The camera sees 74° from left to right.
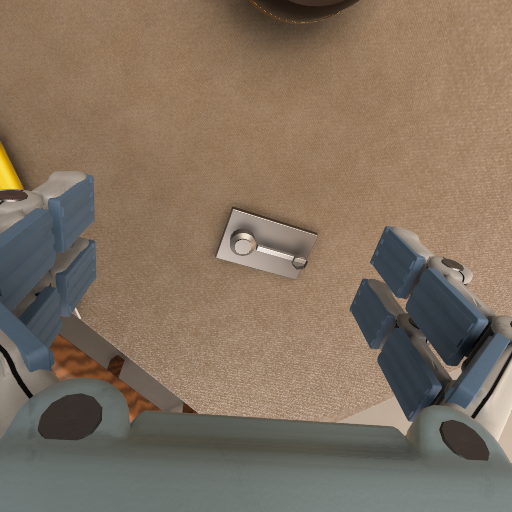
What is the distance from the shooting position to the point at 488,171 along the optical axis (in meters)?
0.567

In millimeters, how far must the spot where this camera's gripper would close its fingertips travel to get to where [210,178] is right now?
413

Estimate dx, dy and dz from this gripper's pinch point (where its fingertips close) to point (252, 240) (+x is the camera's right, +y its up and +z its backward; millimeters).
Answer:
(1, 24, -415)

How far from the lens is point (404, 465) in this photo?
49 millimetres

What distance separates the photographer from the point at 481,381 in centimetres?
7.2

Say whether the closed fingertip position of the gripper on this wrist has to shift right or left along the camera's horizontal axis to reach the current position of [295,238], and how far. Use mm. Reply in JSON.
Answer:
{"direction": "right", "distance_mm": 76}

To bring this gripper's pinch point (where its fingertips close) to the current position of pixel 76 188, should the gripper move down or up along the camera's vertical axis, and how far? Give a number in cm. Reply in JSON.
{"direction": "up", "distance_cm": 2.1}

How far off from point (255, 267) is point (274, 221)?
0.095m

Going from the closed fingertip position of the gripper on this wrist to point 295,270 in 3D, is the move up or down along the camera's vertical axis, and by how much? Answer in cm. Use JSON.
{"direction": "down", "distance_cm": 2.9}

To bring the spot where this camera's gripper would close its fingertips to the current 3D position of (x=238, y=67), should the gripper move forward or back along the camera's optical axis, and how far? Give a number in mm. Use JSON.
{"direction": "forward", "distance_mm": 315}

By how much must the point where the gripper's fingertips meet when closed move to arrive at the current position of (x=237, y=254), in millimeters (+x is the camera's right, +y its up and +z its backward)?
(-24, 0, -427)

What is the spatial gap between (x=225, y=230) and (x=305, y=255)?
15.2 centimetres

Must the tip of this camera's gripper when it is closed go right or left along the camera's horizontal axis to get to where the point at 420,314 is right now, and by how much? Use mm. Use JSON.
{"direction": "right", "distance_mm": 64}

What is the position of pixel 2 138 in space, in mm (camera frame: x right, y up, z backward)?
(-366, 170, -487)

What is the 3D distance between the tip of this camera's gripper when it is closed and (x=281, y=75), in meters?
0.412

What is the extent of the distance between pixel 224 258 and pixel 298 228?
141 millimetres

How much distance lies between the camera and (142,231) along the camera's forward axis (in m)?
0.575

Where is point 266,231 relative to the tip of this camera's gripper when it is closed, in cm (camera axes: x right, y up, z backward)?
(2.5, 4.0, -43.0)

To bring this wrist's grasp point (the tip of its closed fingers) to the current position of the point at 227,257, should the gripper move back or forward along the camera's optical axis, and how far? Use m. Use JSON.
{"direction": "forward", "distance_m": 0.450}

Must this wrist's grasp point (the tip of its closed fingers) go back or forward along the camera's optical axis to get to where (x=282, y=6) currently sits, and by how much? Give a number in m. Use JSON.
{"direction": "forward", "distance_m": 0.196}
